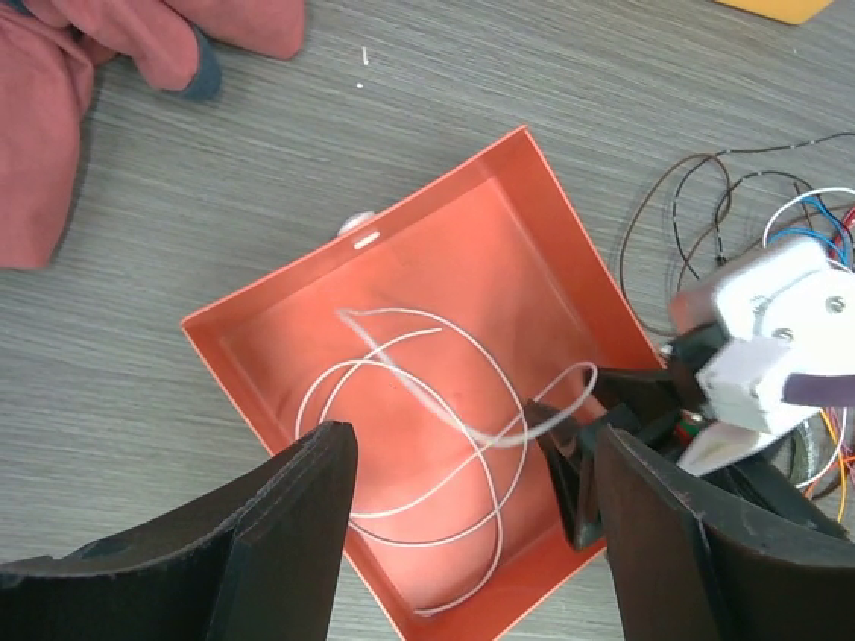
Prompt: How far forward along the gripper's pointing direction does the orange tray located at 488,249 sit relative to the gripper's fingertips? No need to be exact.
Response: 19 centimetres

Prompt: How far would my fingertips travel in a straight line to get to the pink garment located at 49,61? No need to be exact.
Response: 26 centimetres

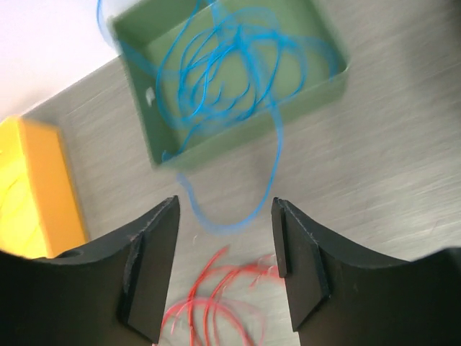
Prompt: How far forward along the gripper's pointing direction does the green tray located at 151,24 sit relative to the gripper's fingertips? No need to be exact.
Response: 27 centimetres

